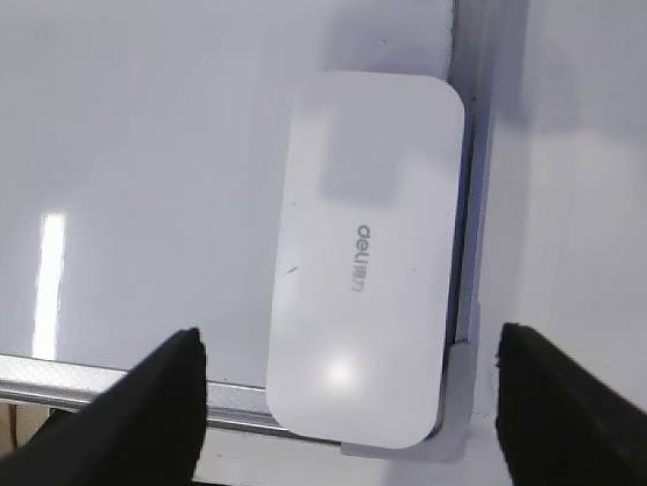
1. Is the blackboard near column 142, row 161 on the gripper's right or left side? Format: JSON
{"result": "left"}
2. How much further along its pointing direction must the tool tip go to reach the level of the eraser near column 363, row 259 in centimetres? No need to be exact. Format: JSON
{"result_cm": 9}
